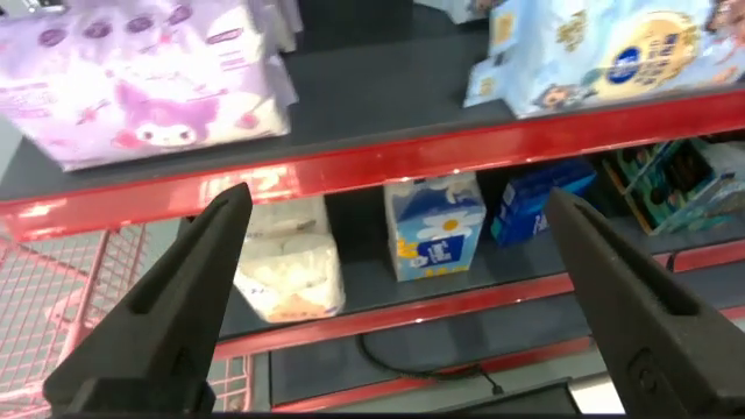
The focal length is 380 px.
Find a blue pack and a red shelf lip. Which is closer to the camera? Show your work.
Blue pack: at (520, 221), depth ≈ 68.6 cm
Red shelf lip: at (533, 140), depth ≈ 35.6 cm
Comparison: 35.6 < 68.6
Closer to the camera: red shelf lip
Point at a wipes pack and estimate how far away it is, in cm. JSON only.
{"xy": [586, 52], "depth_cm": 28.9}
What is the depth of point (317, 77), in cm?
39.9
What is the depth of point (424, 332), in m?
1.083
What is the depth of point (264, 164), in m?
0.346
